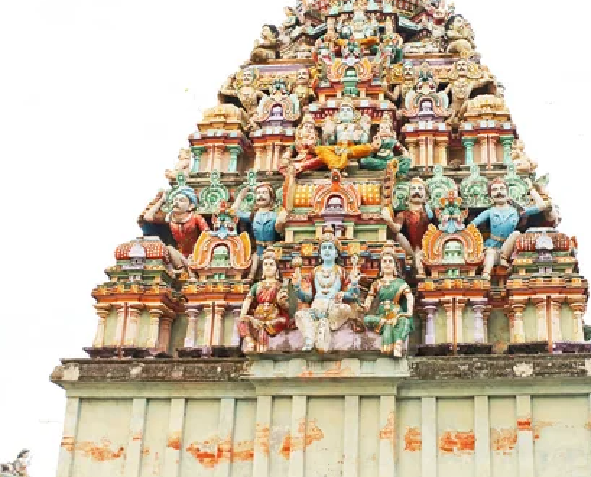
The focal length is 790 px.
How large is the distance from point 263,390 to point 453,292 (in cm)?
406

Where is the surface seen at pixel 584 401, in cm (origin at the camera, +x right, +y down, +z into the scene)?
(484, 272, 1292)

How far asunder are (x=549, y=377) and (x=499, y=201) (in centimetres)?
432

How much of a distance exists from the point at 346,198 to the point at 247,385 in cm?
430

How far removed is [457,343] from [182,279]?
5920mm

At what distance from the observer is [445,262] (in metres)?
15.2

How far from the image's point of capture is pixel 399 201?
16418 millimetres

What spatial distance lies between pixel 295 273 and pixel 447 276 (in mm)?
2940

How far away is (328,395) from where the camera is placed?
1362cm

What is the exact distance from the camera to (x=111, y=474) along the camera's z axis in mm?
14165

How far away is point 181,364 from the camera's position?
14532 millimetres

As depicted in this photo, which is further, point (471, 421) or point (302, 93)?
point (302, 93)

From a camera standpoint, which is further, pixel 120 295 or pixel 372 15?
pixel 372 15

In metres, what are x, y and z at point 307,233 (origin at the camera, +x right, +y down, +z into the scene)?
(0.24, -0.10, 16.10)

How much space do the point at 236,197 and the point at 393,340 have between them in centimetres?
584

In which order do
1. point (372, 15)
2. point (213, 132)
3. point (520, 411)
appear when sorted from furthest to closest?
point (372, 15) → point (213, 132) → point (520, 411)

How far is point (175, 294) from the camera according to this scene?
16.6 meters

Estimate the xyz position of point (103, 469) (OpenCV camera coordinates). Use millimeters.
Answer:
(-3404, 4094, 14224)

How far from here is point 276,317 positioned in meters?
14.3

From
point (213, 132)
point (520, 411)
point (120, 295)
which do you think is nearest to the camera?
point (520, 411)

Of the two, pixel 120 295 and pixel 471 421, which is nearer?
pixel 471 421

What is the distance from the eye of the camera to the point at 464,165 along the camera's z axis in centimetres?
1747

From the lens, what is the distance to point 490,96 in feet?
61.2
